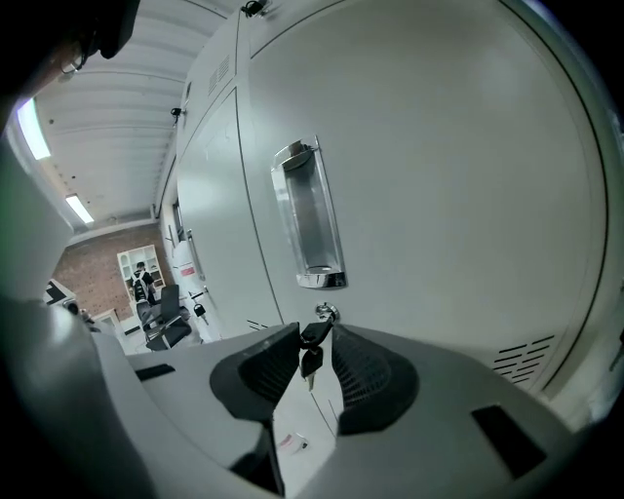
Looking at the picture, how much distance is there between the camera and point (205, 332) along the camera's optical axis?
1.09m

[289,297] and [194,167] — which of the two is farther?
[194,167]

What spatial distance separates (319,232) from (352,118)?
0.08 meters

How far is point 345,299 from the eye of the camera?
0.358 feet

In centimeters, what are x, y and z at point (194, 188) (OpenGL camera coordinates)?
(-22.1, 11.4, -21.5)

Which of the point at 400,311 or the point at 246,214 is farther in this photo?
the point at 246,214

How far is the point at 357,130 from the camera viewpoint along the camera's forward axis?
0.08 metres

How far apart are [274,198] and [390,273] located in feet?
0.36

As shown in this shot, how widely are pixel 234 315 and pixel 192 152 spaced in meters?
0.32

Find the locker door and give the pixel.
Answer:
[449, 195]

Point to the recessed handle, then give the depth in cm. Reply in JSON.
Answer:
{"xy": [309, 219], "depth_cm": 11.0}

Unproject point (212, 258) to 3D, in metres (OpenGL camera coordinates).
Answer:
(-0.178, -0.015, -0.225)

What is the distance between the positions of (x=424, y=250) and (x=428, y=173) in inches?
1.77

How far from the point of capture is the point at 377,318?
0.325ft

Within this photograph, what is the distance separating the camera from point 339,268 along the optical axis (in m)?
0.11

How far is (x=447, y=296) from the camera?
73 millimetres

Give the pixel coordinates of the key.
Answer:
[314, 334]

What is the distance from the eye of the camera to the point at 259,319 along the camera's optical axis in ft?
0.63

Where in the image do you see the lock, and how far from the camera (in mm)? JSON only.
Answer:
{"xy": [326, 314], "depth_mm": 120}

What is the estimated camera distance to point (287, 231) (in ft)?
0.41
